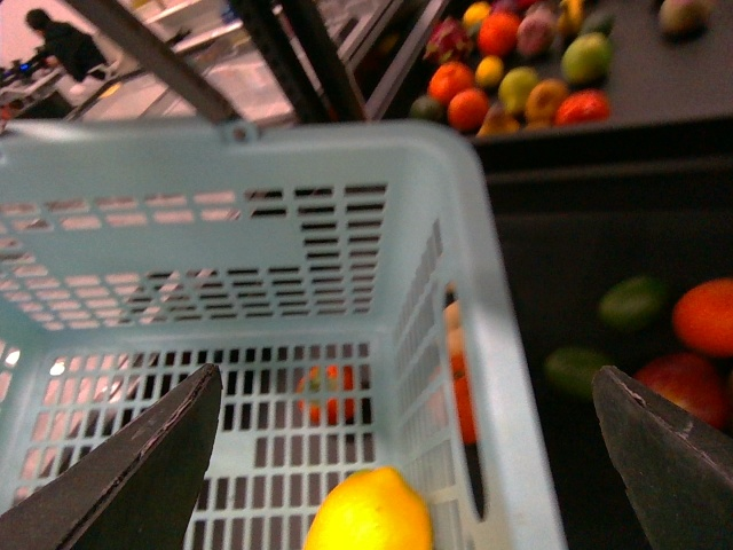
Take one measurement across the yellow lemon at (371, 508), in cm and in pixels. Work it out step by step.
True span ~ 6.9 cm
Edges: (318, 508), (427, 508)
Span in the image = 427 - 318 = 109 px
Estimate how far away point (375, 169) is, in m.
0.26
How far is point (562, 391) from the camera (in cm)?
51.7
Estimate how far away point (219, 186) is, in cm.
26.5
